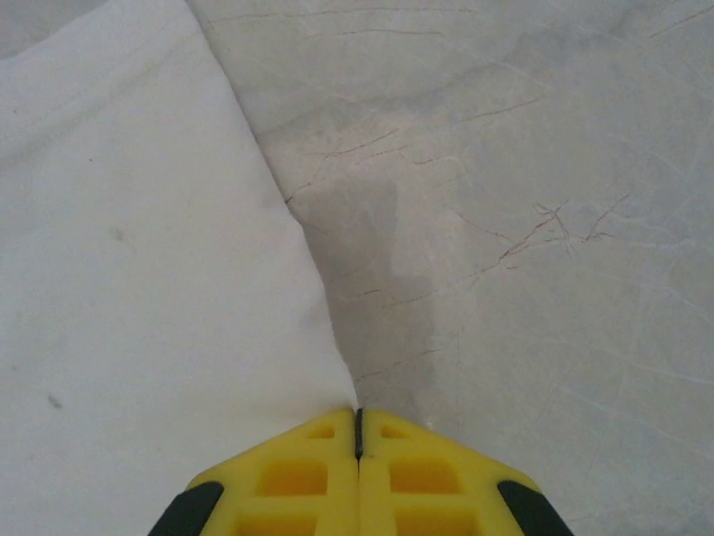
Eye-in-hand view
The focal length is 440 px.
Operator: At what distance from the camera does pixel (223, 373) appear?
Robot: I'd say 13.9 cm.
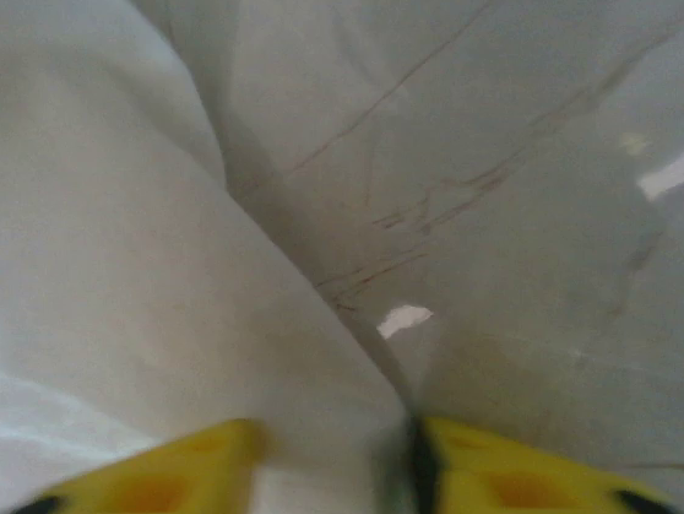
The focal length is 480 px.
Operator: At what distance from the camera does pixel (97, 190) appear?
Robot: I'd say 8.3 cm.
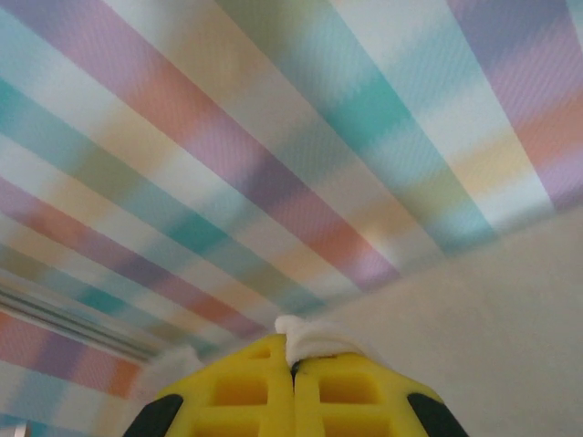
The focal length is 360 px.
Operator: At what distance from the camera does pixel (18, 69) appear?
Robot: I'd say 42.1 cm.
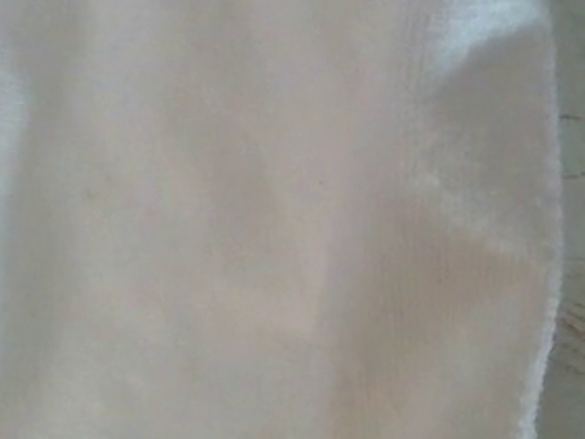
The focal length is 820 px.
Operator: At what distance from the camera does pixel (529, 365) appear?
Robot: I'd say 9.2 cm.
